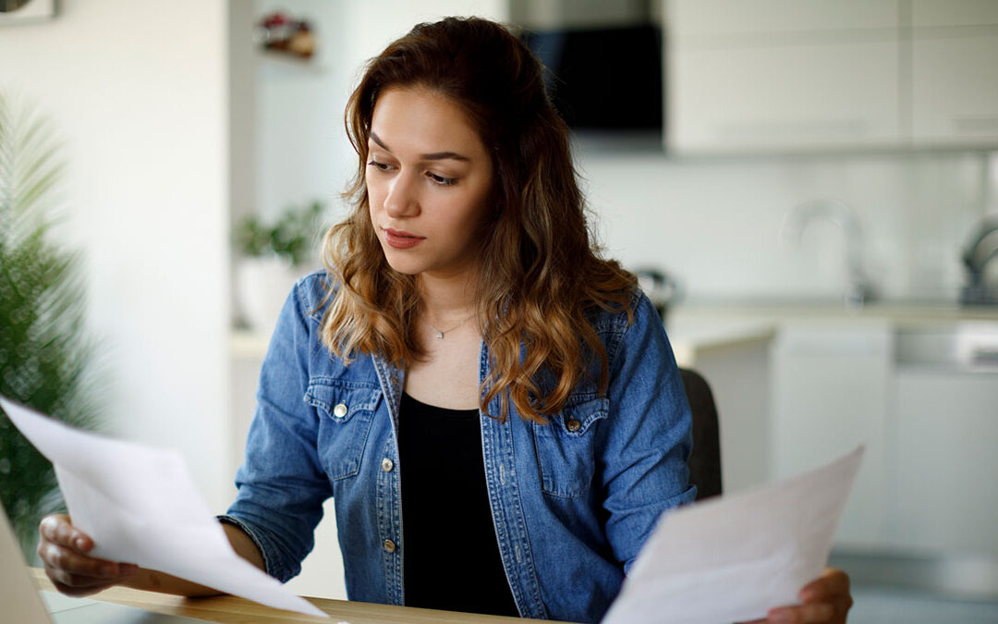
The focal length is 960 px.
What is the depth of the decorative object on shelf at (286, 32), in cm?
292.6
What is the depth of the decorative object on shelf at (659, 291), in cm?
407.2
